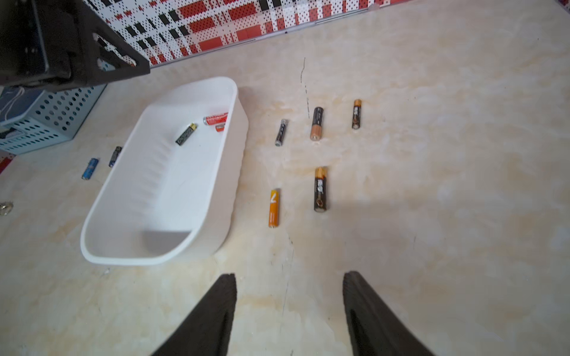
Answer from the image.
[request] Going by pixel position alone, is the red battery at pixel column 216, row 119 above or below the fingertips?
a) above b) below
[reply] a) above
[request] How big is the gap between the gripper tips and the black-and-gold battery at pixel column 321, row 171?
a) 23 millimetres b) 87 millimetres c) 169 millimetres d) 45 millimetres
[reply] c) 169 millimetres
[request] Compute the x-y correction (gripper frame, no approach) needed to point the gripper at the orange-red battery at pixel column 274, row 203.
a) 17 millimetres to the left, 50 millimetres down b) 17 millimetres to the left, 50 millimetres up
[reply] a) 17 millimetres to the left, 50 millimetres down
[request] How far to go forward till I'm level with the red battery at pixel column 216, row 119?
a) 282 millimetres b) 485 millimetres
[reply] a) 282 millimetres
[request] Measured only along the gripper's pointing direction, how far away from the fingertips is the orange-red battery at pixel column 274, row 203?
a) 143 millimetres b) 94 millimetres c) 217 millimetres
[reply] a) 143 millimetres
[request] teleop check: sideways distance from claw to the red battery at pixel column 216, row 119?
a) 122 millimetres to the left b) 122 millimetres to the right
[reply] a) 122 millimetres to the left
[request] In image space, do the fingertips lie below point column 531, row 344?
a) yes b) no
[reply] b) no
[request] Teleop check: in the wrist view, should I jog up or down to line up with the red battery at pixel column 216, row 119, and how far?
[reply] 16 millimetres up
